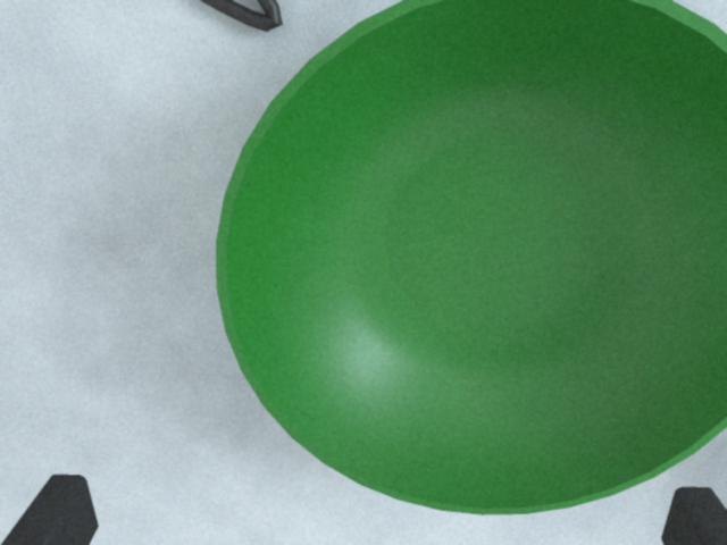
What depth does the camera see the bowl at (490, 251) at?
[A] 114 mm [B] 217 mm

B

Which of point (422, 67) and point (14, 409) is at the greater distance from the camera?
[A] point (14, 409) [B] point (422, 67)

A

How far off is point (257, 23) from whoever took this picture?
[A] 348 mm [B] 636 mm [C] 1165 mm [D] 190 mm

D

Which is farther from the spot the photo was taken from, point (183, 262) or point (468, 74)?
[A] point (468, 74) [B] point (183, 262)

B

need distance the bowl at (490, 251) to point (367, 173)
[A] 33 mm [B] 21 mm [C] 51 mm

C

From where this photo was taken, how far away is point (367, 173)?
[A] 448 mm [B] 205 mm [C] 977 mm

B

